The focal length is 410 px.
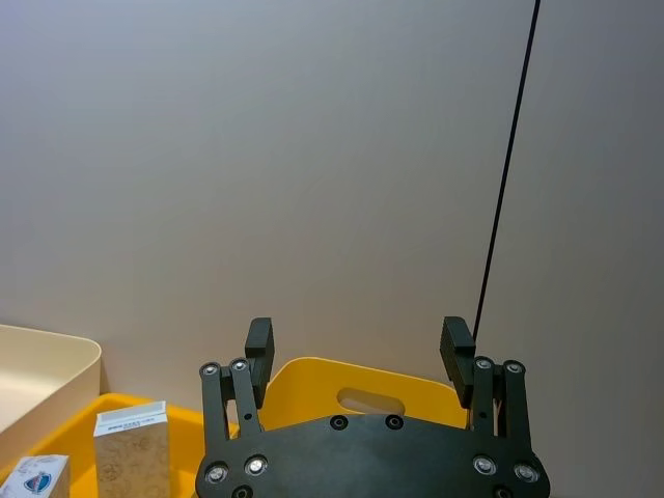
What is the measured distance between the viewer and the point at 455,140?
390mm

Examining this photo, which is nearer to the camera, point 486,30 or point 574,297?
point 486,30

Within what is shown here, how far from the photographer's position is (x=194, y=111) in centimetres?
43.8

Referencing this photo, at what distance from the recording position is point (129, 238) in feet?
1.623

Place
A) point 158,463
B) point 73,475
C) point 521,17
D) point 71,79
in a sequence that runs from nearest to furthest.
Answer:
point 521,17, point 158,463, point 73,475, point 71,79

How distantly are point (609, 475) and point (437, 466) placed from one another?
18.35 inches

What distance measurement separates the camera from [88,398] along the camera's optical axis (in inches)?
19.75

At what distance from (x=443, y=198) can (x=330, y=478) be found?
33.8 cm

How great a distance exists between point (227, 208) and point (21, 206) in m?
0.287

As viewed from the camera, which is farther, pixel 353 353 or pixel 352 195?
pixel 353 353

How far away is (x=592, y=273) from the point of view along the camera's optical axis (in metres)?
0.391

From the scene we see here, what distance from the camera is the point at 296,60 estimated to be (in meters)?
0.402

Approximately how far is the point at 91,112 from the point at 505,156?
45.3cm

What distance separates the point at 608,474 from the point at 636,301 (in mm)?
200

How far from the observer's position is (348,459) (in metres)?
0.110

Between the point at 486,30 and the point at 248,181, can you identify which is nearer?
the point at 486,30

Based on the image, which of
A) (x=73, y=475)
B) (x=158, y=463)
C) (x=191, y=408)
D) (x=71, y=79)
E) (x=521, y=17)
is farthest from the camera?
(x=191, y=408)

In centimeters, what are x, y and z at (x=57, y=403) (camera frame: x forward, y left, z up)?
(44.6, 30.6, -17.1)

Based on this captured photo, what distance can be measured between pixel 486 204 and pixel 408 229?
7.9 centimetres

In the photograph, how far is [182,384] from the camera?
0.534 metres

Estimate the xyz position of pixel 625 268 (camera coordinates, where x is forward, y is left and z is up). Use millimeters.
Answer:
(383, -276, -18)

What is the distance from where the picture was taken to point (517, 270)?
0.407 metres

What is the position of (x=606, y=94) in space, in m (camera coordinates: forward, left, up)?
(0.352, -0.238, 0.135)
